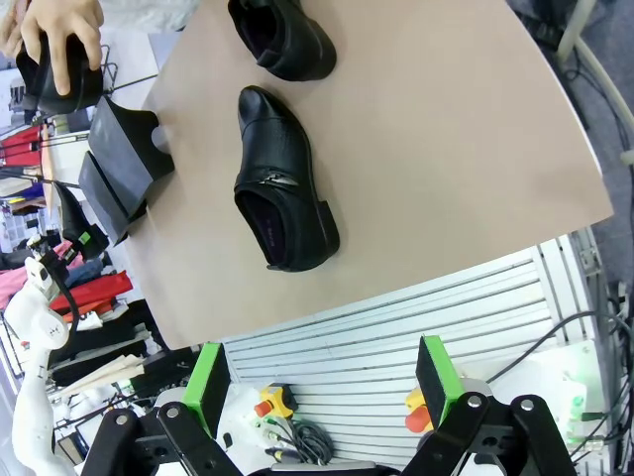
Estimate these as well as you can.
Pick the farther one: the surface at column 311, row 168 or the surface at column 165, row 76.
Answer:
surface at column 165, row 76
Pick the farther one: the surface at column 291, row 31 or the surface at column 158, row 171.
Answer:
surface at column 158, row 171
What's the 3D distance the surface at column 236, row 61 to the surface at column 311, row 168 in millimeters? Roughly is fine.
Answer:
232
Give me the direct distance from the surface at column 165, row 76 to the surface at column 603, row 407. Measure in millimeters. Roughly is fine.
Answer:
1003
